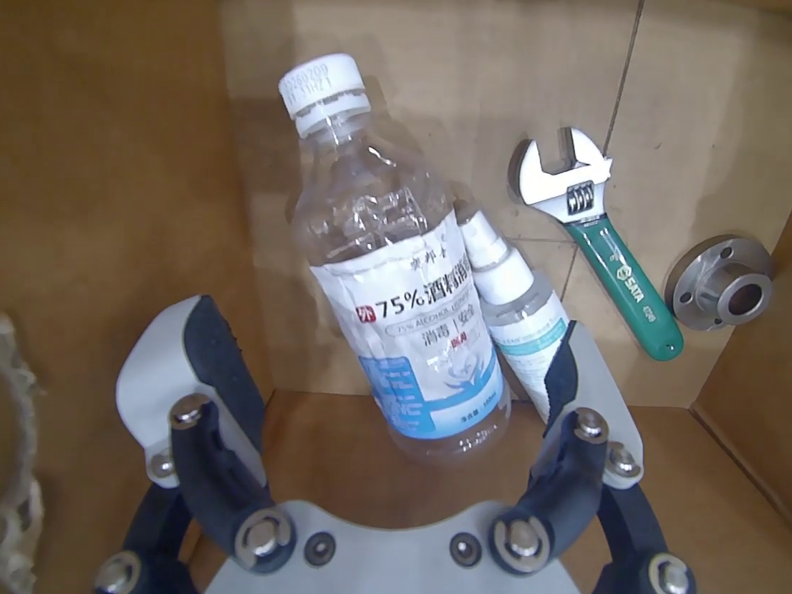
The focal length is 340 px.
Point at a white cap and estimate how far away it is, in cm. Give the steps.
Location: (327, 76)
Edges: (286, 107), (361, 77)
Apparent span = sqrt((361 - 286)**2 + (107 - 77)**2) = 81 px
Real span ~ 3.0 cm
Distance = focal length * real span / apparent span = 340 * 3.0 / 81 = 12.6 cm
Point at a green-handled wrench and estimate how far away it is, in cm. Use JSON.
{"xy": [569, 195], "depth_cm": 16.4}
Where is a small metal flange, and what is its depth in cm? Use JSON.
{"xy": [719, 284], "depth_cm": 16.7}
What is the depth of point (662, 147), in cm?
15.8
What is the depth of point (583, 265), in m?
0.188
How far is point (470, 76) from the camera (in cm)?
14.9
